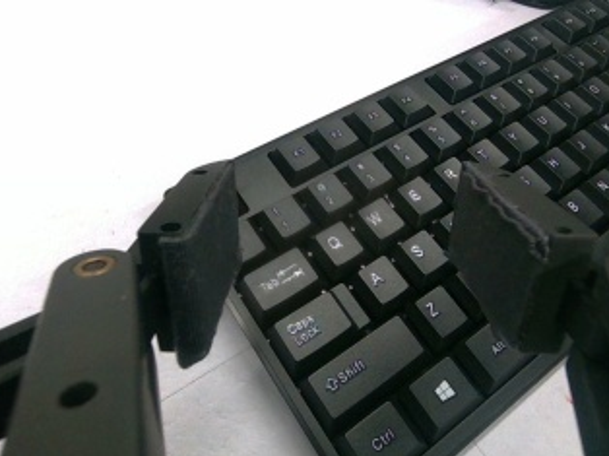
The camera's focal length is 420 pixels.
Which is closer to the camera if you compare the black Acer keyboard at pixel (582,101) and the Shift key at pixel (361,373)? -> the Shift key
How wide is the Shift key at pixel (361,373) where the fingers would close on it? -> 0.6in
